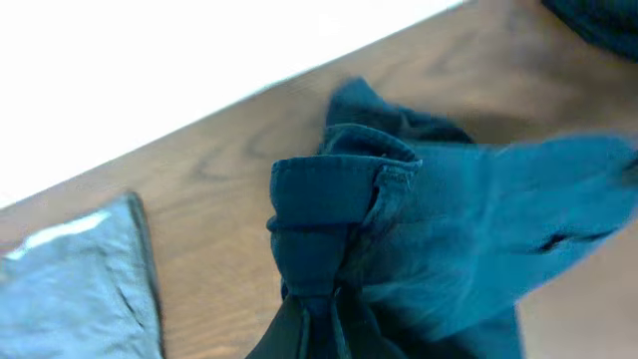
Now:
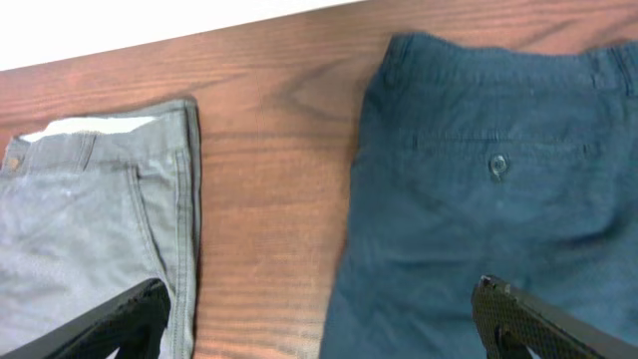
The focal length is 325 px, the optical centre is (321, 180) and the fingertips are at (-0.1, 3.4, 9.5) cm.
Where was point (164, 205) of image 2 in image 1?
[126, 268]
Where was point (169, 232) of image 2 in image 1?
[132, 285]
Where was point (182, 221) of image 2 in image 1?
[140, 275]
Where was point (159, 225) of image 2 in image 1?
[123, 283]
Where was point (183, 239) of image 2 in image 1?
[143, 287]
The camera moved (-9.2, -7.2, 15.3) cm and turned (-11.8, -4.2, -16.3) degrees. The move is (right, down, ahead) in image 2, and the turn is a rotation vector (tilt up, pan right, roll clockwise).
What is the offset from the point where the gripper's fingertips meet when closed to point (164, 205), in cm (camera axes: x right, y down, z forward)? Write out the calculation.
In image 1: (126, 268)
Lens distortion: small
With the camera's turn undone = (126, 268) rotated by (11.8, 4.2, 16.3) degrees = (153, 147)
Parallax in y = 147 - 205 = -58 px
Pixels from centre = 147 - 180 = -33 px
Depth = (focal length · move down - pixels from centre · move ahead) / parallax = (325 · (-7.2) - (-33) · 15.3) / (-58) = (-2340 - (-504.9)) / (-58) = -1835.1 / (-58) = 31.6 cm
Right of the camera = (x - centre x) · depth / focal length = (164 - 321) · 31.6 / 325 = -15.3 cm
Down from the camera = (y - centre y) · depth / focal length = (205 - 180) · 31.6 / 325 = 2.4 cm
From the fingertips = (right, down, depth) - fingertips = (-15.3, 2.4, 31.6) - (-0.1, 3.4, 9.5) = (-15.2, -1.0, 22.1) cm
Between the fingers? no
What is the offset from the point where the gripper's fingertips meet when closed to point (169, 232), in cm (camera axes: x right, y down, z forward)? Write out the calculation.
In image 1: (132, 285)
Lens distortion: small
With the camera's turn undone = (132, 285) rotated by (11.8, 4.2, 16.3) degrees = (156, 164)
Parallax in y = 164 - 232 = -68 px
Pixels from centre = 164 - 180 = -16 px
Depth = (focal length · move down - pixels from centre · move ahead) / parallax = (325 · (-7.2) - (-16) · 15.3) / (-68) = (-2340 - (-244.8)) / (-68) = -2095.2 / (-68) = 30.8 cm
Right of the camera = (x - centre x) · depth / focal length = (169 - 321) · 30.8 / 325 = -14.4 cm
Down from the camera = (y - centre y) · depth / focal length = (232 - 180) · 30.8 / 325 = 4.9 cm
From the fingertips = (right, down, depth) - fingertips = (-14.4, 4.9, 30.8) - (-0.1, 3.4, 9.5) = (-14.3, 1.5, 21.3) cm
Between the fingers? no
